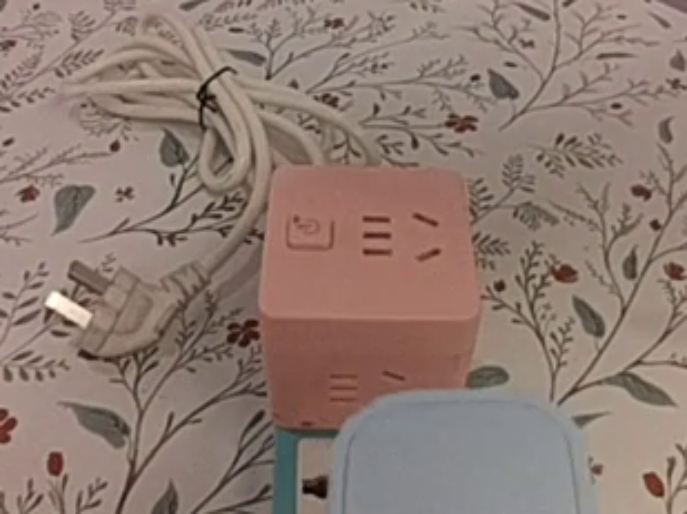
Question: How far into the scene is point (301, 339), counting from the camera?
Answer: 200 mm.

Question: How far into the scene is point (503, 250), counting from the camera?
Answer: 339 mm.

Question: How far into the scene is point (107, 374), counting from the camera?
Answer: 283 mm.

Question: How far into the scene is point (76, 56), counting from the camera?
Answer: 437 mm.

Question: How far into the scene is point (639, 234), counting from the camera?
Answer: 349 mm.

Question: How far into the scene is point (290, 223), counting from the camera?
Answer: 212 mm.

